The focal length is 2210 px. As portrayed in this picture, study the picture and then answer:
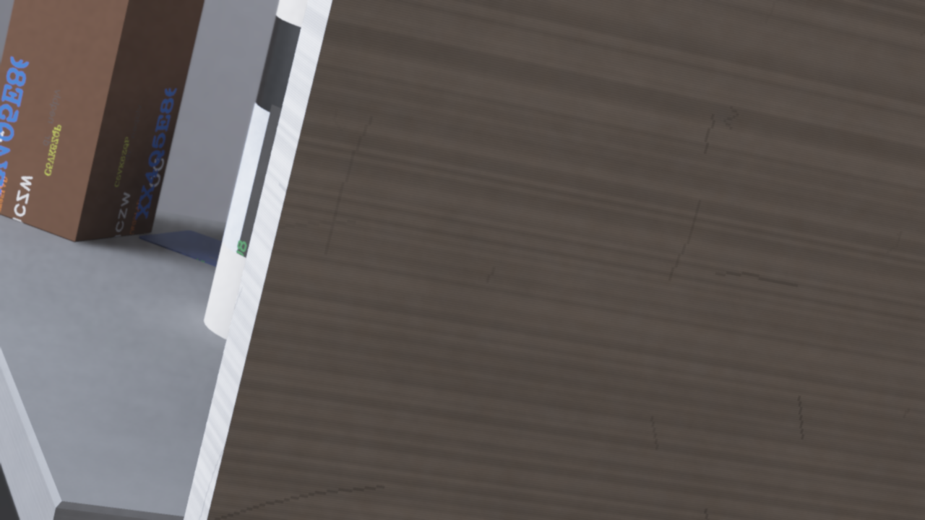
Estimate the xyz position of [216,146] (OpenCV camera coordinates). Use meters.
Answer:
(-0.471, -0.218, 4.234)

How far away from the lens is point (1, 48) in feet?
13.94

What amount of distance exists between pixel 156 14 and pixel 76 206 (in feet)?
0.35

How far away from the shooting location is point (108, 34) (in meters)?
1.12

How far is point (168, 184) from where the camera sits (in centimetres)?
425.7

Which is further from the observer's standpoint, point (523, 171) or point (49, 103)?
point (49, 103)

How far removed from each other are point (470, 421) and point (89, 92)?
608 millimetres

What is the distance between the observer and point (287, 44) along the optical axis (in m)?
1.00

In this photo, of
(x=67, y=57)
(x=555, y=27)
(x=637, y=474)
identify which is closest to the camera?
(x=555, y=27)

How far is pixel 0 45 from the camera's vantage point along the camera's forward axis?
4247mm

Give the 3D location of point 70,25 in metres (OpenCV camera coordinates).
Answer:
(-0.200, -0.120, 1.130)

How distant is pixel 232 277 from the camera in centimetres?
102.7

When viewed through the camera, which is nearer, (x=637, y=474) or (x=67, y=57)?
(x=637, y=474)

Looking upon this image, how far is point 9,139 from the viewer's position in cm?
115.1

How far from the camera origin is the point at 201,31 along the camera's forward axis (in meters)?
4.20

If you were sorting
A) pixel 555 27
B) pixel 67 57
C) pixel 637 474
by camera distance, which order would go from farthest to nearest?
pixel 67 57 → pixel 637 474 → pixel 555 27

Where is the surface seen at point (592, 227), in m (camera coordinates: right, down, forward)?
(0.033, -0.008, 0.562)

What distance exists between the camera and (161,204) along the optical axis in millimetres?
4265

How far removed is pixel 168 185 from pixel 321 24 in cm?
376.8

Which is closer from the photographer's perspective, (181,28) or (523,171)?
(523,171)

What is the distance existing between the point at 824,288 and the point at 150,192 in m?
0.66

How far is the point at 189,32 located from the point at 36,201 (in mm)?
122

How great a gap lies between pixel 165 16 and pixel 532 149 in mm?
631
